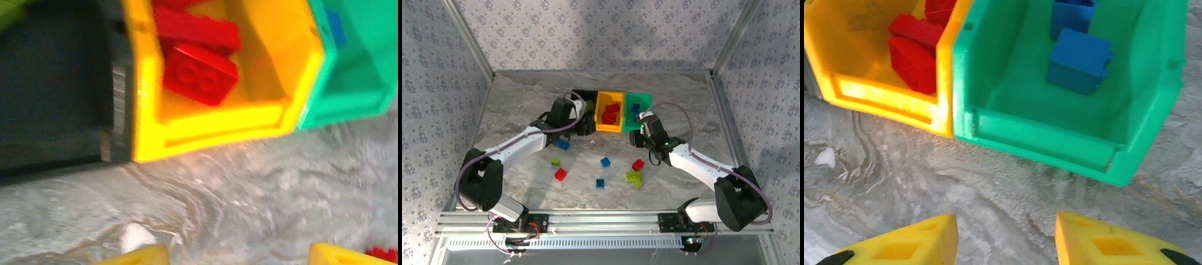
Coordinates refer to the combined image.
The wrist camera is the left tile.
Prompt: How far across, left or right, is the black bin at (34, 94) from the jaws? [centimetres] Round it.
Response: Left by 12cm

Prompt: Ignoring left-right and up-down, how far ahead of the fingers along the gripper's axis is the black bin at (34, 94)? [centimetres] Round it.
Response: Around 11cm

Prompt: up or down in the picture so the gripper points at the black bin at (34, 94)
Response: Up

